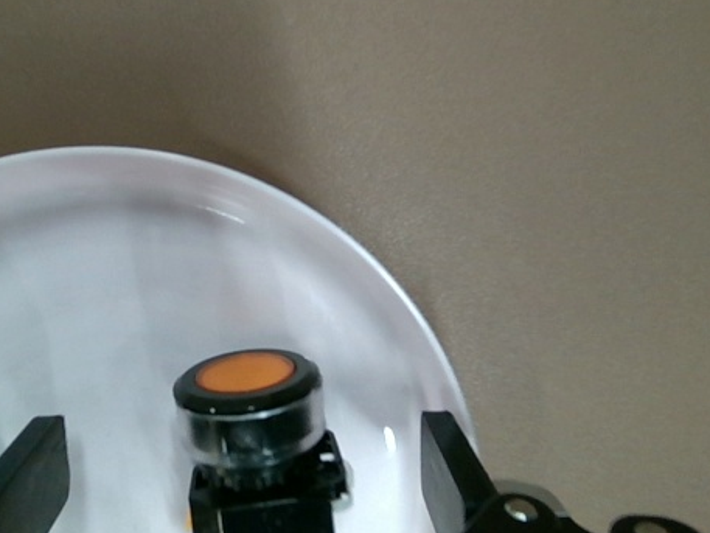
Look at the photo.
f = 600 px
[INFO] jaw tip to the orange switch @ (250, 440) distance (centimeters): 3.9
